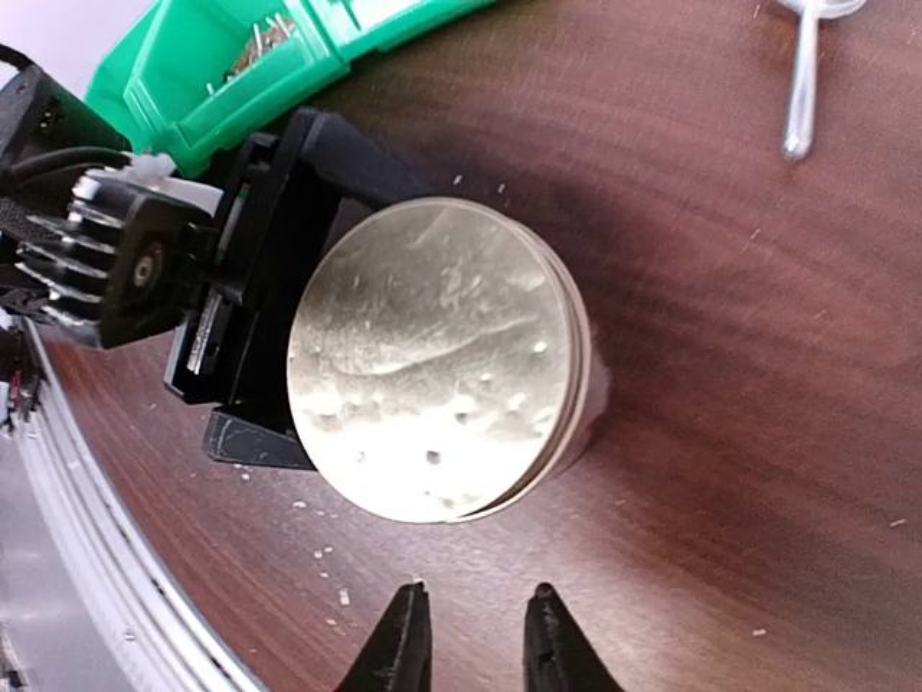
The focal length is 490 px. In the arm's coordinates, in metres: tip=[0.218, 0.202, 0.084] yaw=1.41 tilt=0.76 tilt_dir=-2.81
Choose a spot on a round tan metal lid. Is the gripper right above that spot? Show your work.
Round tan metal lid: pixel (430, 349)
Going straight down, the gripper lands at: (564, 545)
Gap right in the picture ~ -0.013 m
Gap up in the picture ~ 0.058 m
Picture right, in the arm's axes = (cos(yaw), sin(yaw)) = (cos(1.41), sin(1.41)) = (0.160, 0.987)
Picture up, in the arm's axes = (-sin(yaw), cos(yaw)) = (-0.987, 0.160)
Move = gap right * picture right + gap up * picture up = -0.013 * (0.160, 0.987) + 0.058 * (-0.987, 0.160) = (-0.059, -0.004) m
Target = tip + move = (0.218, 0.202) + (-0.059, -0.004) = (0.159, 0.198) m
Length of the move = sqrt((-0.059)**2 + (-0.004)**2) = 0.059 m
Lined up (within 0.02 m)? 0.059 >= 0.02, so no
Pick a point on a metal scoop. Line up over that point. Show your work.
Metal scoop: pixel (798, 133)
Going straight down, the gripper lands at: (564, 545)
Gap right in the picture ~ 0.102 m
Gap up in the picture ~ 0.133 m
Picture right, in the arm's axes = (cos(yaw), sin(yaw)) = (cos(1.41), sin(1.41)) = (0.160, 0.987)
Picture up, in the arm's axes = (-sin(yaw), cos(yaw)) = (-0.987, 0.160)
Move = gap right * picture right + gap up * picture up = 0.102 * (0.160, 0.987) + 0.133 * (-0.987, 0.160) = (-0.115, 0.122) m
Target = tip + move = (0.218, 0.202) + (-0.115, 0.122) = (0.103, 0.324) m
Length of the move = sqrt((-0.115)**2 + 0.122**2) = 0.168 m
Lined up to begin with (within 0.02 m)? 0.168 >= 0.02, so no
